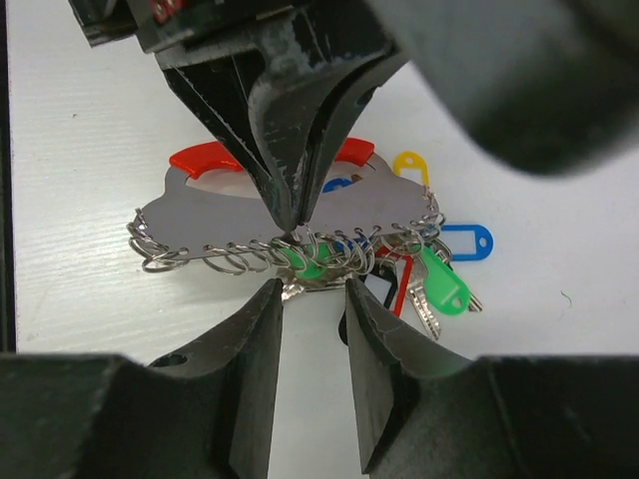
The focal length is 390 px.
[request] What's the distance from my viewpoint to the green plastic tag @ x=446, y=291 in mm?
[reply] 225 millimeters
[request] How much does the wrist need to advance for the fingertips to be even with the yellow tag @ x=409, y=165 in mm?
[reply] 110 millimeters
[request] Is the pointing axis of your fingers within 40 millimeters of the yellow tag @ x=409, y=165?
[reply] No
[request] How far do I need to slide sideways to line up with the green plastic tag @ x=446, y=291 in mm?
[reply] 76 millimeters right
